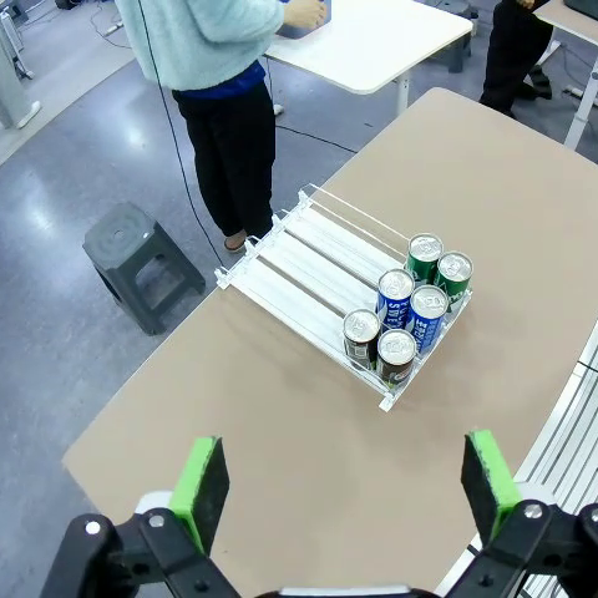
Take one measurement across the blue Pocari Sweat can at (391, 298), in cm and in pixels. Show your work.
True size ≈ 4.3 cm
Edges: (378, 297), (409, 300)
Apparent size = √((409 - 378)² + (300 - 297)²) = 31 px
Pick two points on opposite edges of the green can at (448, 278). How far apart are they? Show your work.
True size ≈ 4.7 cm
Edges: (437, 276), (468, 284)
Apparent size = √((468 - 437)² + (284 - 276)²) = 32 px
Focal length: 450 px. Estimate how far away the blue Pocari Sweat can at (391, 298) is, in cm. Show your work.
Distance from the camera = focal length · true size / apparent size = 450 · 4.3 / 31 = 62.4 cm
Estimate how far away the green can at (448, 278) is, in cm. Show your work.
Distance from the camera = focal length · true size / apparent size = 450 · 4.7 / 32 = 66.1 cm
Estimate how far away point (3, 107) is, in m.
2.370
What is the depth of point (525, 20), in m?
1.655
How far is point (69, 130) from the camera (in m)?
2.499
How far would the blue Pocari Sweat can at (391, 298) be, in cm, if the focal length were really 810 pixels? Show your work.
Distance from the camera = focal length · true size / apparent size = 810 · 4.3 / 31 = 112.4 cm
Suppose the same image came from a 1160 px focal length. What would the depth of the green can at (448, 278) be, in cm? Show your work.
Distance from the camera = focal length · true size / apparent size = 1160 · 4.7 / 32 = 170.4 cm
